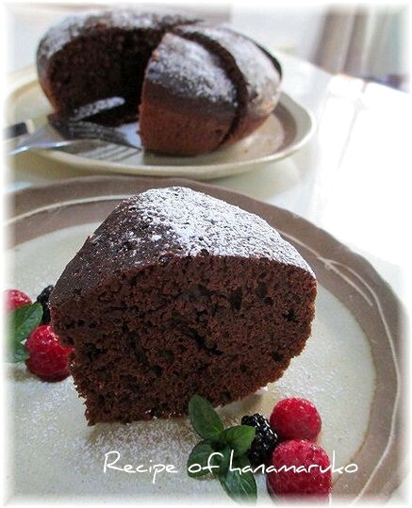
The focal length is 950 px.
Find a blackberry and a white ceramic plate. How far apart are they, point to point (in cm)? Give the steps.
Blackberry: at (260, 439), depth ≈ 34.2 cm
White ceramic plate: at (315, 375), depth ≈ 38.0 cm
Difference across the image ≈ 3.0 cm
Depth difference = 38.0 - 34.2 = 3.8 cm
Total distance = √(difference across the image² + depth difference²) = √(3.0² + 3.8²) = 4.8 cm
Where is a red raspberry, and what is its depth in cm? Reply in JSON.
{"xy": [302, 475], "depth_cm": 32.9}
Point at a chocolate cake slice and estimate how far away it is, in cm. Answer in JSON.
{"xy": [180, 306], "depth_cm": 34.9}
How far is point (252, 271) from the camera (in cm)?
34.8
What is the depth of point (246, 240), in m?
0.352
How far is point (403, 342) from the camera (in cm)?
38.3
